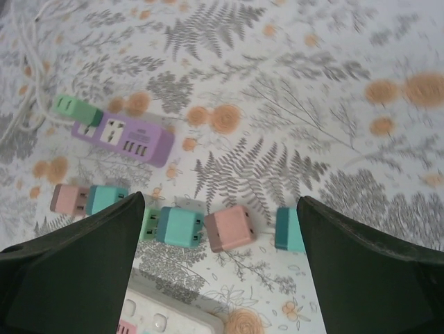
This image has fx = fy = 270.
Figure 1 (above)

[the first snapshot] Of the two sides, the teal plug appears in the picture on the left.
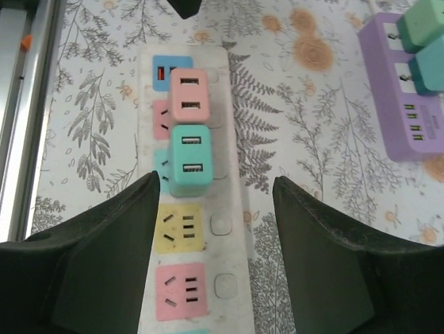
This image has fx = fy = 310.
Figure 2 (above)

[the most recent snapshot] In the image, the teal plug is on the right.
